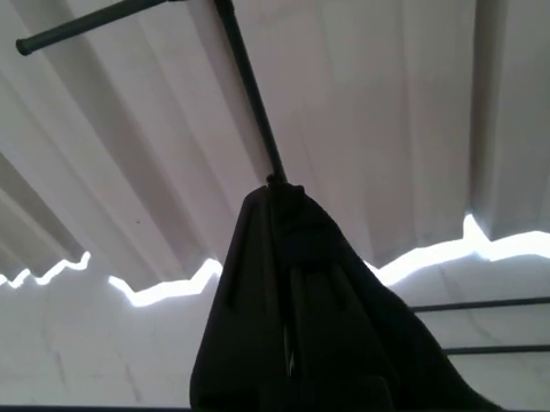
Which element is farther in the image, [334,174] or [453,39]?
[334,174]

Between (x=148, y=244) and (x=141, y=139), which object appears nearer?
(x=141, y=139)

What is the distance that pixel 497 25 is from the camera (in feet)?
2.896

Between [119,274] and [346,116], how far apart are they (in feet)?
3.630

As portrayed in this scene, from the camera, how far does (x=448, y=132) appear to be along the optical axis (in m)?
1.060

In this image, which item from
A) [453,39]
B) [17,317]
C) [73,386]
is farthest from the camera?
[17,317]

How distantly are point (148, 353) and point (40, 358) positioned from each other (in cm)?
52.3

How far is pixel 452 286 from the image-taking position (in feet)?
4.227

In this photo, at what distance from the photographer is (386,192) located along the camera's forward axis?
3.937 feet

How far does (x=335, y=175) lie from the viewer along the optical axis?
1.178 meters

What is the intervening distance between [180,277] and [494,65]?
1252 millimetres

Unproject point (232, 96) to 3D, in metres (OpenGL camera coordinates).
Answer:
(-0.119, 0.301, -1.026)

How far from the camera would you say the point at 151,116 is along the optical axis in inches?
41.83

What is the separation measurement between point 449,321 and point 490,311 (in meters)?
0.122

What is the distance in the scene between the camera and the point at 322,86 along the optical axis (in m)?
0.977

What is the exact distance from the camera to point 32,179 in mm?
1220

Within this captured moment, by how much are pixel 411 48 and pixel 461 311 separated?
81.5cm

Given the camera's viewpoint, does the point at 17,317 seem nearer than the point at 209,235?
No

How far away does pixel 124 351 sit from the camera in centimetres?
140.7

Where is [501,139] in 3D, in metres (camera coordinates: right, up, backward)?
(0.609, 0.181, -1.067)

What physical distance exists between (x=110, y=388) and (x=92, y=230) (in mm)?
592

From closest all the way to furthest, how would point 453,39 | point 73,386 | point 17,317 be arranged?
point 453,39, point 73,386, point 17,317

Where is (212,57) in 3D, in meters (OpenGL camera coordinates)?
(-0.162, 0.383, -0.956)
